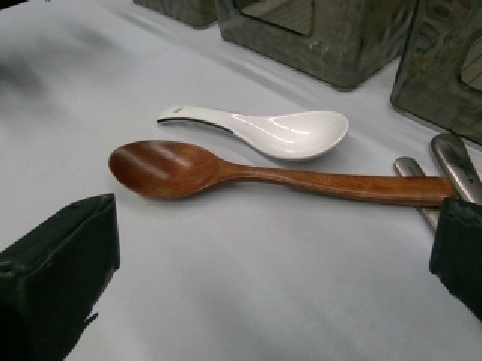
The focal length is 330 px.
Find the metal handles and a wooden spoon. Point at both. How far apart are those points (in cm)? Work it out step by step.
Metal handles: at (457, 169), depth ≈ 17.1 cm
Wooden spoon: at (261, 176), depth ≈ 17.7 cm
Gap across the image ≈ 10.3 cm
Depth gap = 17.7 - 17.1 = 0.6 cm
Distance = √(gap across the image² + depth gap²) = √(10.3² + 0.6²) = 10.3 cm
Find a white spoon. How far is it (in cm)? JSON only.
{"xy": [268, 131], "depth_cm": 20.0}
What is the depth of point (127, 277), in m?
0.161
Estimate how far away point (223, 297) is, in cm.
14.8
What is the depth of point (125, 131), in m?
0.237
